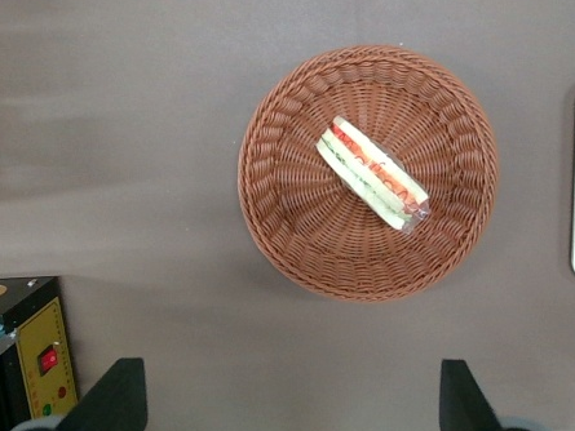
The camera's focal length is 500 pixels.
shift to point the gripper at the sandwich at (374,174) (meters; use signs: + is right and down) = [0.056, -0.025]
camera-to-sandwich at (374,174) distance (meters) = 0.522
